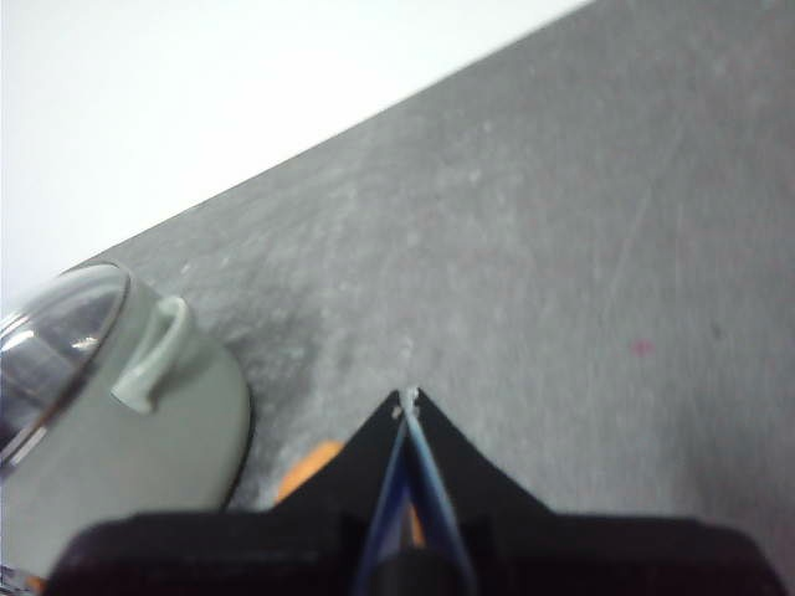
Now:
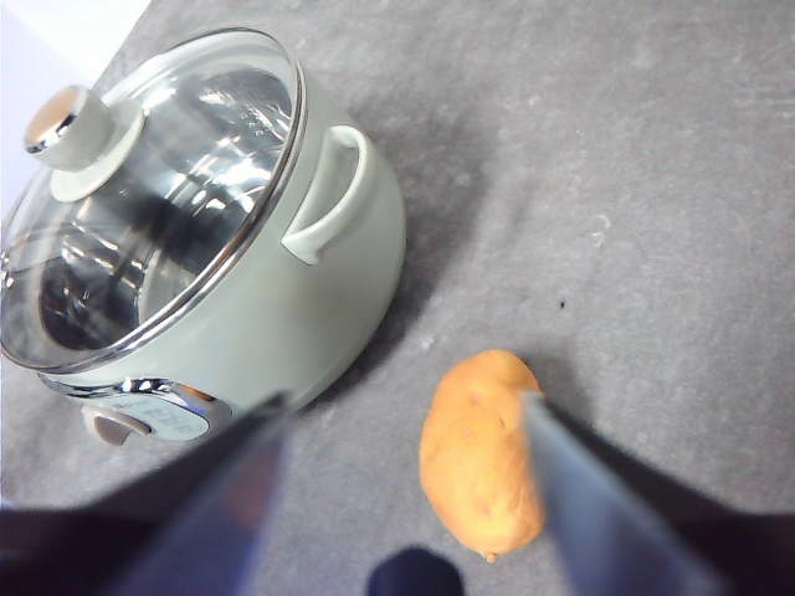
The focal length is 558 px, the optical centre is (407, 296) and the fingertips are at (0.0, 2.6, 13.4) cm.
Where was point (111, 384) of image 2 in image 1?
out of view
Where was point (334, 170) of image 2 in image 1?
[160, 333]
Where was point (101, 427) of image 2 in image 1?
out of view
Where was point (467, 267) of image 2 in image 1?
[308, 414]
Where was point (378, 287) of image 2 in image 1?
[223, 450]
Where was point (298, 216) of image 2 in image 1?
[127, 371]
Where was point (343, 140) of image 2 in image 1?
[167, 311]
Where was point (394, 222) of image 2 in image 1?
[233, 388]
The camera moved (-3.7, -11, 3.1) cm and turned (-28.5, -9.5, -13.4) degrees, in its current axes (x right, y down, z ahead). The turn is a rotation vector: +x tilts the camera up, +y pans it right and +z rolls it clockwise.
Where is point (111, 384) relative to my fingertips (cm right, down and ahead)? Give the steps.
Same point in image 1: out of view, so can't triangulate
Estimated depth ≈ 28.8 cm
Right of the camera ≈ -15.1 cm
Down from the camera ≈ 4.5 cm
From the fingertips = (right, down, depth) - fingertips = (-15.1, 4.5, 28.8) - (0.0, 2.6, 13.4) = (-15.1, 1.9, 15.4) cm
Between the fingers? no
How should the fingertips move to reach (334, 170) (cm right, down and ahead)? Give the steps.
Same point in image 1: (160, 333)
Lens distortion: small
With the camera's turn undone = (160, 333) rotated by (28.5, 9.5, 13.4) degrees = (275, -6)
Disparity in y = -6 - 170 = -176 px
Pixels from centre = -6 - 296 = -302 px
Depth = (focal length * move down - pixels from centre * move ahead) / disparity = (558 * (-11) - (-302) * 3.1) / (-176) = (-6138 - (-936.2)) / (-176) = -5201.8 / (-176) = 29.6 cm
Right of the camera = (x - centre x) * depth / focal length = (334 - 407) * 29.6 / 558 = -3.9 cm
Down from the camera = (y - centre y) * depth / focal length = (170 - 296) * 29.6 / 558 = -6.7 cm
From the fingertips = (right, down, depth) - fingertips = (-3.9, -6.7, 29.6) - (0.0, 2.6, 13.4) = (-3.9, -9.3, 16.2) cm
Between the fingers? no
